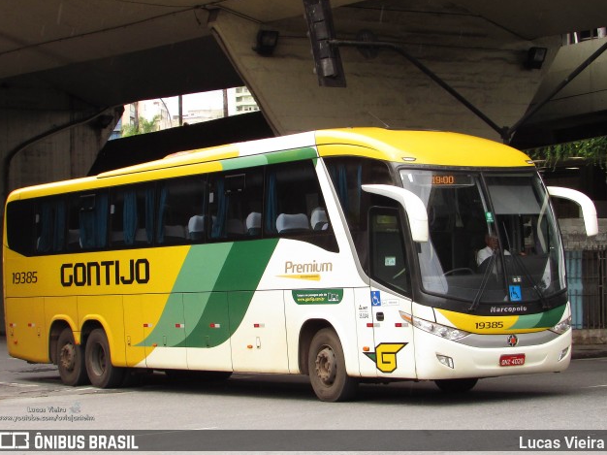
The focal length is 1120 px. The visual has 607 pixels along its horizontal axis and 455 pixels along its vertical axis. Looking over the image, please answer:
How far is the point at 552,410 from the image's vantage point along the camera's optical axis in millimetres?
11613

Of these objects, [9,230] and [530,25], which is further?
[530,25]

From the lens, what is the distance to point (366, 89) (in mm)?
25926

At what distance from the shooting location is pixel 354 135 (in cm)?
1359

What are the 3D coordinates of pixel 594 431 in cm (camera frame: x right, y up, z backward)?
(256, -179, -985)

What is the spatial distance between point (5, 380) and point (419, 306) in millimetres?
10637

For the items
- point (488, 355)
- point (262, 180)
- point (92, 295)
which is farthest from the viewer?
point (92, 295)

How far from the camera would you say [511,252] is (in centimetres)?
1301

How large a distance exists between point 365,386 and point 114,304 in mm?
4275

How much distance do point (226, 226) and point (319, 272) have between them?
83.8 inches

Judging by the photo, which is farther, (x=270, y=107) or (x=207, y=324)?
(x=270, y=107)

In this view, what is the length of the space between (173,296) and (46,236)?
4.17 meters

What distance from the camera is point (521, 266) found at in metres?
13.0

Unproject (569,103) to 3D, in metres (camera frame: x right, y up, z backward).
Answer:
(7.99, 3.73, -33.61)

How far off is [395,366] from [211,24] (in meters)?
13.2

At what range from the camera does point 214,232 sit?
15.6 m

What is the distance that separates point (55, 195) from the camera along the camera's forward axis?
19555 millimetres

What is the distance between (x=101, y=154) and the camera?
4855 cm

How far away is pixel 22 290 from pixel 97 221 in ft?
9.09

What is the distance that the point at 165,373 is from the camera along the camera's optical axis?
2128 centimetres

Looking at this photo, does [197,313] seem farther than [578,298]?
No

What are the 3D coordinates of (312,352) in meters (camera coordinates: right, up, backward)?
(0.11, -1.55, -13.90)

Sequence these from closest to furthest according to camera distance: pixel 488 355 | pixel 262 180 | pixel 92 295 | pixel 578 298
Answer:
1. pixel 488 355
2. pixel 262 180
3. pixel 92 295
4. pixel 578 298
